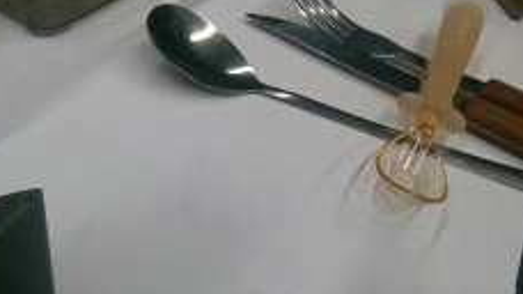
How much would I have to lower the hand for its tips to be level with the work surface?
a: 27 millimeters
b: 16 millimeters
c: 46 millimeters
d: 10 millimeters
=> c
